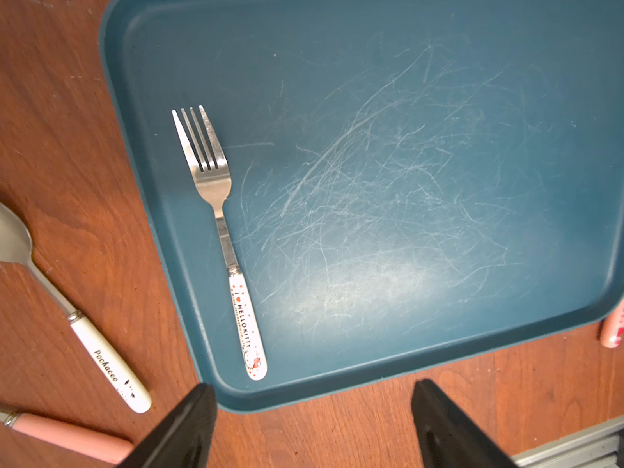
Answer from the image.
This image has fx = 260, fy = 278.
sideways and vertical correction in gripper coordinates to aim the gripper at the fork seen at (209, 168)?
left: 2.7 inches; up: 1.9 inches
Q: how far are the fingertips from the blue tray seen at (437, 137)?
6.7 inches
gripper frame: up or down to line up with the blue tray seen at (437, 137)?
up
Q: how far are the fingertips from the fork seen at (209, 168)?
5.2 inches
